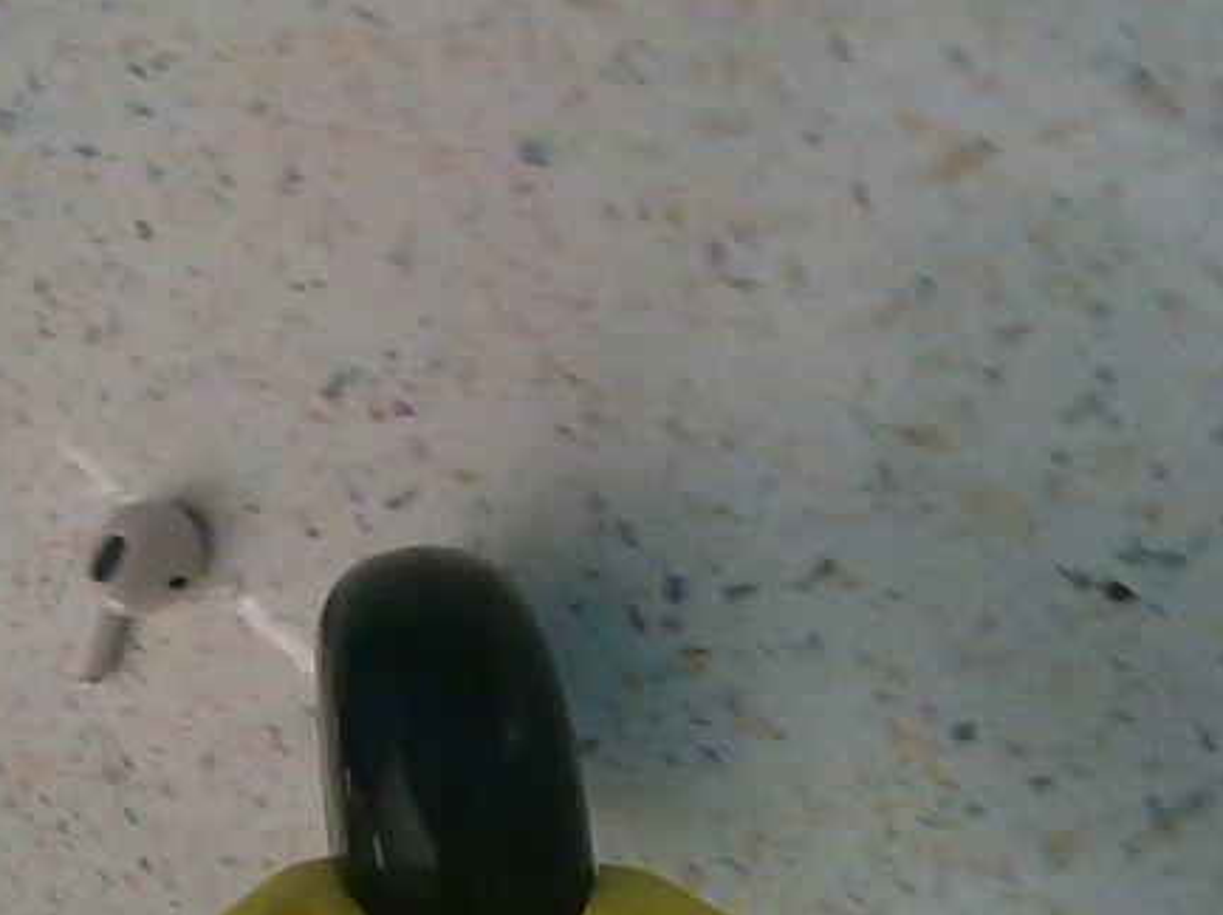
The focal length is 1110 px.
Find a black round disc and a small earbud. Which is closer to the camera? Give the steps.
Black round disc: at (450, 811), depth ~ 8.2 cm
Small earbud: at (139, 566), depth ~ 13.7 cm
Depths: 8.2 < 13.7
Answer: black round disc
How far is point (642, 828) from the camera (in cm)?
13.0
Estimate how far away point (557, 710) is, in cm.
9.0
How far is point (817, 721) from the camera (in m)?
0.120
